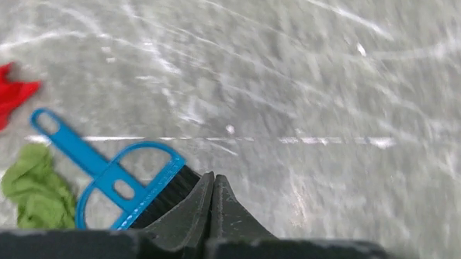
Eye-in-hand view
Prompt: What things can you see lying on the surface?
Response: A blue-and-black tool, a green wad and a red wad

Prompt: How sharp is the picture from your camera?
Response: The picture is rather soft and low in detail, though the main shapes and colours are clear.

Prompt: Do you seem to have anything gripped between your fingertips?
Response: No, nothing visible between them

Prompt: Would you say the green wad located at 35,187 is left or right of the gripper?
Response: left

